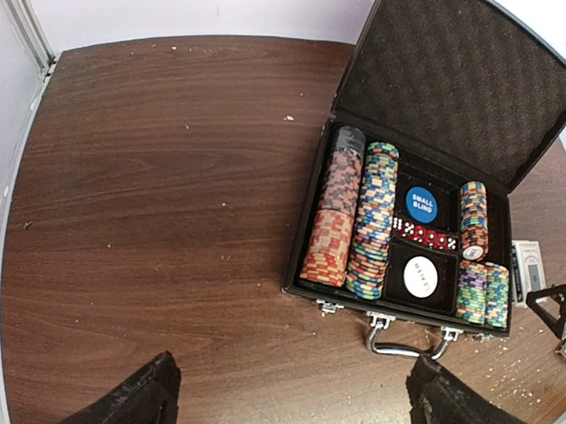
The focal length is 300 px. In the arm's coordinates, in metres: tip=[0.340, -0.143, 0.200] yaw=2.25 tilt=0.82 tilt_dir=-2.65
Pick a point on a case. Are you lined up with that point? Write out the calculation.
Case: pixel (448, 81)
Where the gripper would land, going straight down: (254, 348)
Gap right in the image ≈ 0.193 m
Gap up in the image ≈ 0.269 m
Image right, in the arm's axes = (cos(yaw), sin(yaw)) = (cos(2.25), sin(2.25)) = (-0.628, 0.778)
Image up, in the arm's axes = (-sin(yaw), cos(yaw)) = (-0.778, -0.628)
Move = gap right × image right + gap up × image up = 0.193 × (-0.628, 0.778) + 0.269 × (-0.778, -0.628) = (-0.330, -0.019) m
Target = tip + move = (0.340, -0.143) + (-0.330, -0.019) = (0.010, -0.162) m
Distance to move = √((-0.330)² + (-0.019)²) = 0.331 m
Lined up (within 0.02 m)? 0.331 ≥ 0.02, so no
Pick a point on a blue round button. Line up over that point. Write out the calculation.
Blue round button: pixel (421, 202)
Where the gripper would land, going straight down: (254, 348)
Gap right in the image ≈ 0.198 m
Gap up in the image ≈ 0.167 m
Image right, in the arm's axes = (cos(yaw), sin(yaw)) = (cos(2.25), sin(2.25)) = (-0.628, 0.778)
Image up, in the arm's axes = (-sin(yaw), cos(yaw)) = (-0.778, -0.628)
Move = gap right × image right + gap up × image up = 0.198 × (-0.628, 0.778) + 0.167 × (-0.778, -0.628) = (-0.254, 0.049) m
Target = tip + move = (0.340, -0.143) + (-0.254, 0.049) = (0.086, -0.094) m
Distance to move = √((-0.254)² + 0.049²) = 0.259 m
Lined up before moving (within 0.02 m)? 0.259 ≥ 0.02, so no
